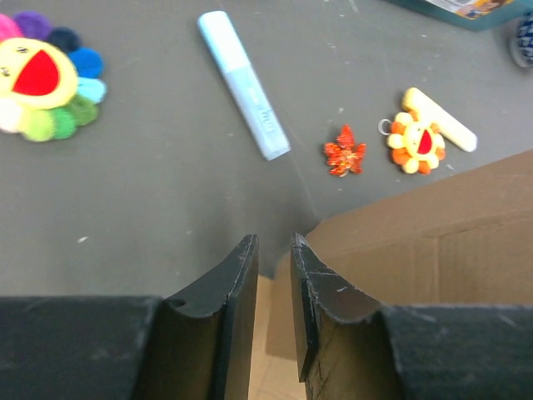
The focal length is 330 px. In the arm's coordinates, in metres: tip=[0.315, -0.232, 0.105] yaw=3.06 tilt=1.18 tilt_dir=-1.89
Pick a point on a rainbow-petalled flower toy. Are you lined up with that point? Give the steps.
Rainbow-petalled flower toy: at (51, 87)
Going straight down, the gripper lands at: (212, 256)
Gap right in the picture ≈ -0.106 m
Gap up in the picture ≈ 0.089 m
Picture right, in the arm's axes = (cos(yaw), sin(yaw)) = (cos(3.06), sin(3.06)) = (-0.997, 0.082)
Picture up, in the arm's axes = (-sin(yaw), cos(yaw)) = (-0.082, -0.997)
Move = gap right * picture right + gap up * picture up = -0.106 * (-0.997, 0.082) + 0.089 * (-0.082, -0.997) = (0.098, -0.097) m
New position = tip + move = (0.315, -0.232) + (0.098, -0.097) = (0.413, -0.329) m
Length of the move = sqrt(0.098^2 + (-0.097)^2) = 0.138 m
Lined up (within 0.02 m)? 0.138 >= 0.02, so no
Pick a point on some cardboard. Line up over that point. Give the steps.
Cardboard: at (450, 241)
Going straight down, the gripper lands at: (212, 256)
Gap right in the picture ≈ 0.052 m
Gap up in the picture ≈ -0.002 m
Picture right, in the arm's axes = (cos(yaw), sin(yaw)) = (cos(3.06), sin(3.06)) = (-0.997, 0.082)
Picture up, in the arm's axes = (-sin(yaw), cos(yaw)) = (-0.082, -0.997)
Move = gap right * picture right + gap up * picture up = 0.052 * (-0.997, 0.082) + (-0.002) * (-0.082, -0.997) = (-0.052, 0.006) m
New position = tip + move = (0.315, -0.232) + (-0.052, 0.006) = (0.263, -0.226) m
Length of the move = sqrt((-0.052)^2 + 0.006^2) = 0.052 m
Already lined up (within 0.02 m)? 0.052 >= 0.02, so no
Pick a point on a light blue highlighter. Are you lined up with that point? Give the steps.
Light blue highlighter: at (219, 33)
Going straight down, the gripper lands at: (212, 256)
Gap right in the picture ≈ -0.010 m, ignoring height (the point only appears right of the landing spot because of the viewpoint)
Gap up in the picture ≈ 0.161 m
Picture right, in the arm's axes = (cos(yaw), sin(yaw)) = (cos(3.06), sin(3.06)) = (-0.997, 0.082)
Picture up, in the arm's axes = (-sin(yaw), cos(yaw)) = (-0.082, -0.997)
Move = gap right * picture right + gap up * picture up = -0.010 * (-0.997, 0.082) + 0.161 * (-0.082, -0.997) = (-0.003, -0.161) m
New position = tip + move = (0.315, -0.232) + (-0.003, -0.161) = (0.312, -0.393) m
Length of the move = sqrt((-0.003)^2 + (-0.161)^2) = 0.161 m
Lined up (within 0.02 m)? 0.161 >= 0.02, so no
